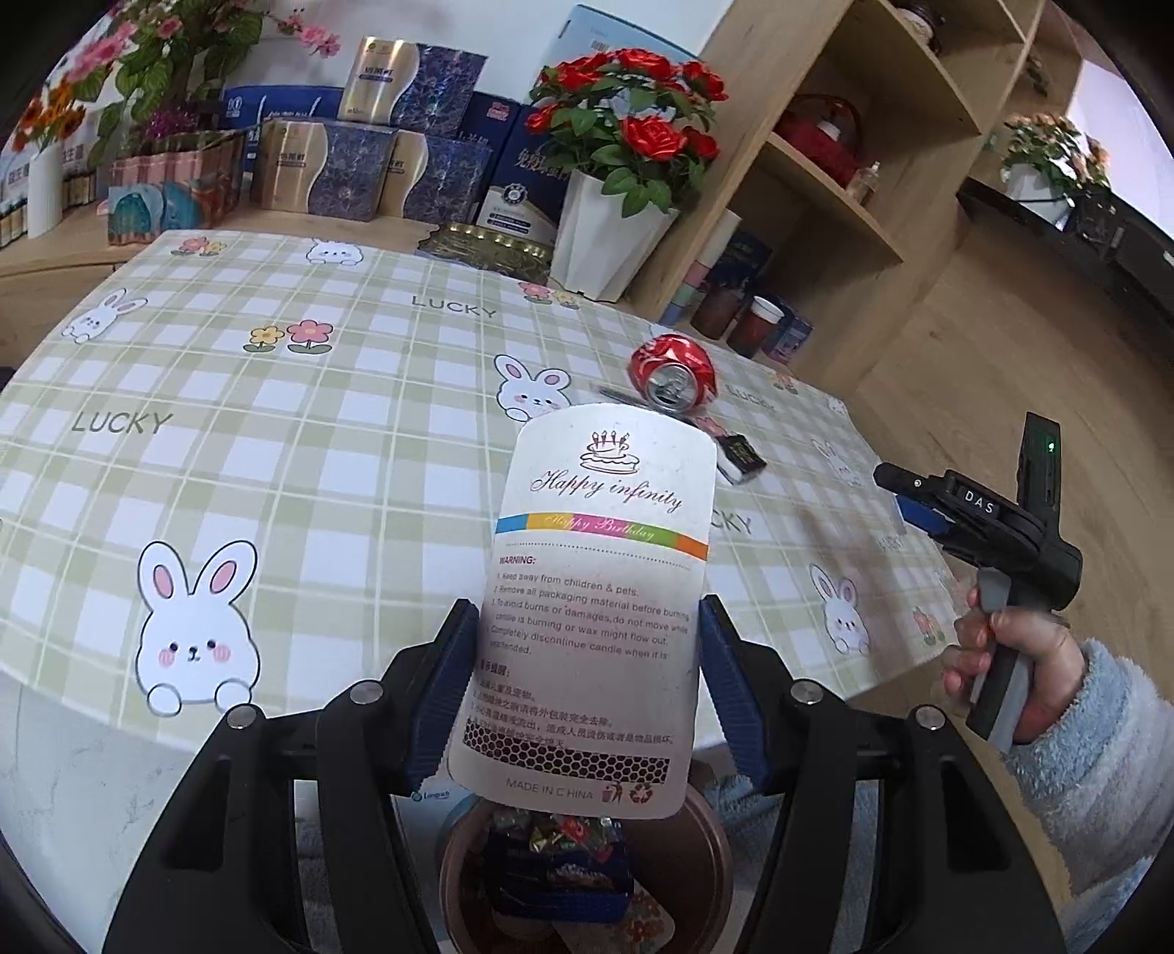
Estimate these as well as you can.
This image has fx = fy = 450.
How far is it from the brown round bin located at x=703, y=851 over to the white printed candle card located at x=597, y=623 (mm)? A rough figure will do.
392
What's the minimum gripper opening that fits around the white printed candle card located at x=597, y=623 (mm)? A rough figure will do.
59
Estimate the distance from the camera to the brown round bin located at x=703, y=851. I need it in mm. A rough figure will do.
316
Give me the depth of the white printed candle card located at x=597, y=623. I need it in mm. A rough figure will do.
107
